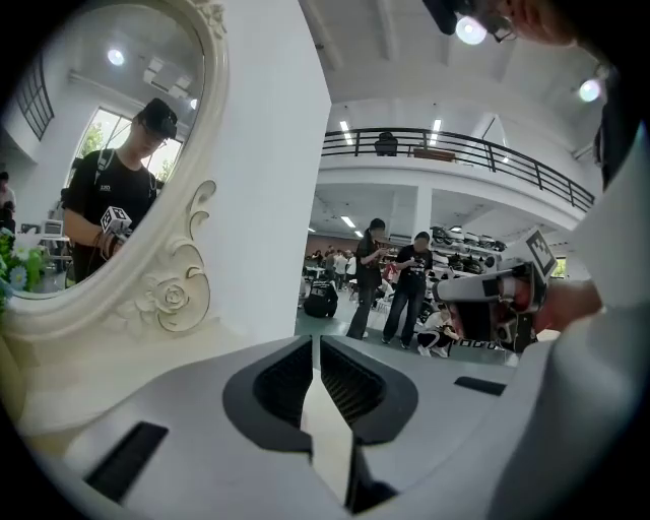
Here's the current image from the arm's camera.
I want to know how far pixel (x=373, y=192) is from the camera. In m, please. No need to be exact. 2.8 meters
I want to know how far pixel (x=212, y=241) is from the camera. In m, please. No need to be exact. 0.3 meters
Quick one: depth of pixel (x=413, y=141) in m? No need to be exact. 2.3 meters
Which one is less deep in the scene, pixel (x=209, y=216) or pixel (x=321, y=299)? Pixel (x=209, y=216)
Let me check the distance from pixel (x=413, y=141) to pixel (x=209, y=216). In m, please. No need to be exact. 3.7 meters
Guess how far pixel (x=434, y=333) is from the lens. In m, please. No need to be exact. 1.5 meters
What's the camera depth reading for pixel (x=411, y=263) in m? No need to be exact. 1.7 meters
